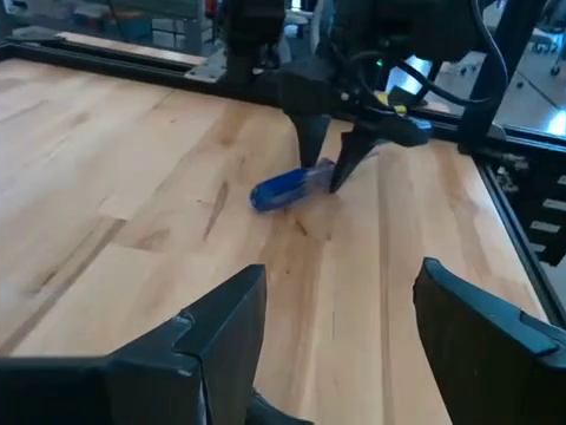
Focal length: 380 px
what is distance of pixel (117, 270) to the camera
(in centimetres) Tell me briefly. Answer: I'd say 29.7 centimetres.
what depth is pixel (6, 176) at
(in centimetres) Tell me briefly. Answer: The camera is 37.6 centimetres from pixel (6, 176).
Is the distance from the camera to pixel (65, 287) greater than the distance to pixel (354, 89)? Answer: No.
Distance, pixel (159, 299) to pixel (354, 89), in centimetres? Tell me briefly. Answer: Approximately 23.6 centimetres.
